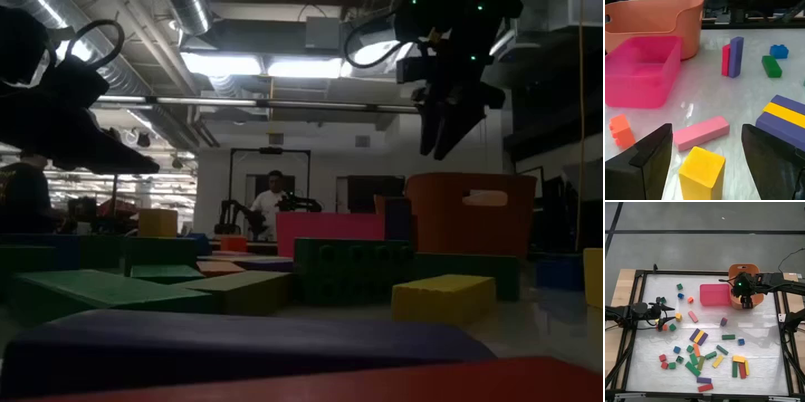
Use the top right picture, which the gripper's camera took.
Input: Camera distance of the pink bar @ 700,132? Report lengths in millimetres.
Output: 234 mm
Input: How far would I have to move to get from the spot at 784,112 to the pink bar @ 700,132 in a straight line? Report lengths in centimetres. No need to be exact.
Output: 12 cm
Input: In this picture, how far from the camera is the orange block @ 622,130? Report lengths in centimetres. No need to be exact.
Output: 22 cm
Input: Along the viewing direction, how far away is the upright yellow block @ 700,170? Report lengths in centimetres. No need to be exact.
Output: 14 cm
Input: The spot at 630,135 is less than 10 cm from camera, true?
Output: no
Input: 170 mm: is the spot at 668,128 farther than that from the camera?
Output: no
